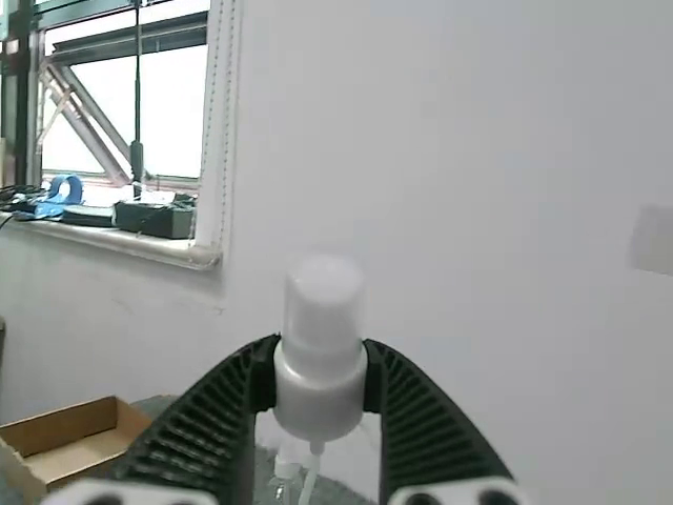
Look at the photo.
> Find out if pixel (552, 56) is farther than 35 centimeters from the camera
yes
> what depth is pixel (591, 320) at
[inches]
Around 16.7 inches.
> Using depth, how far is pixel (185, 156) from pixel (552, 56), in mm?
roughly 715 millimeters
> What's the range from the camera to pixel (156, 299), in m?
Pixel (156, 299) sits about 0.787 meters away.
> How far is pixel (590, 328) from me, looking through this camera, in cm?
42.5 centimeters.
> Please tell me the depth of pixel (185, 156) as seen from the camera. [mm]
955 millimeters, roughly.
